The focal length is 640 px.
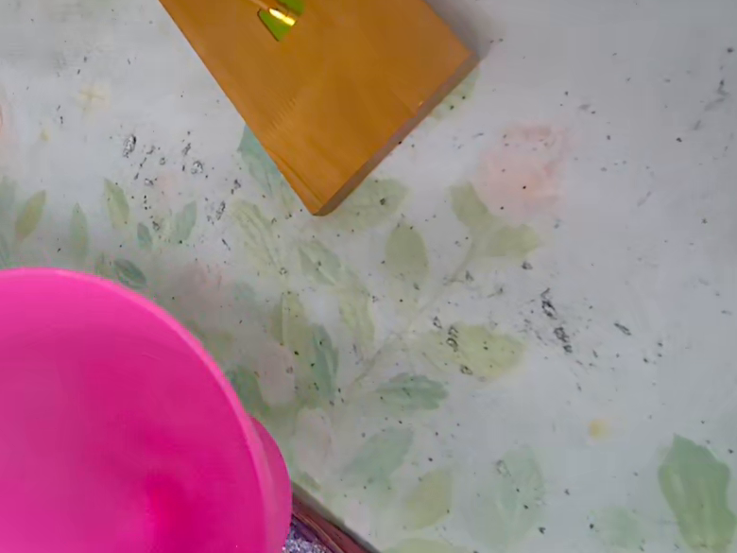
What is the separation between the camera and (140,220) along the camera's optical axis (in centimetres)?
46.8

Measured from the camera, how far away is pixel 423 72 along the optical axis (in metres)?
0.357

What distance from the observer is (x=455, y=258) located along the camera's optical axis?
0.379 meters

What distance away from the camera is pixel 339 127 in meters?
0.378

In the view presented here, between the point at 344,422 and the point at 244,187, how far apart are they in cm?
15.9

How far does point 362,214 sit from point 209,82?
0.482 ft

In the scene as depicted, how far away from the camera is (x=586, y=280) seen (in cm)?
35.5

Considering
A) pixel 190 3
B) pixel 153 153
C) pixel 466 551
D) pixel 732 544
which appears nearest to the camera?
pixel 732 544

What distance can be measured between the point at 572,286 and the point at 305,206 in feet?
0.521

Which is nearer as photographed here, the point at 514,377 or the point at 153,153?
the point at 514,377

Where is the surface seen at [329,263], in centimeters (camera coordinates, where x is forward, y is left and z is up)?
(40.9, 2.9, 0.8)

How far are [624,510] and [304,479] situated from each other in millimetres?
179

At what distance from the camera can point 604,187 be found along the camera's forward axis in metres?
0.349

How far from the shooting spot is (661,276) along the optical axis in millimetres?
343

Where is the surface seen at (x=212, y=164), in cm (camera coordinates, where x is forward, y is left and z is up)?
(43.9, 11.3, 7.5)

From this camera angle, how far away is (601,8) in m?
0.344

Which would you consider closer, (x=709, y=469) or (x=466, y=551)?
(x=709, y=469)

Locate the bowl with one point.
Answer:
(16,500)
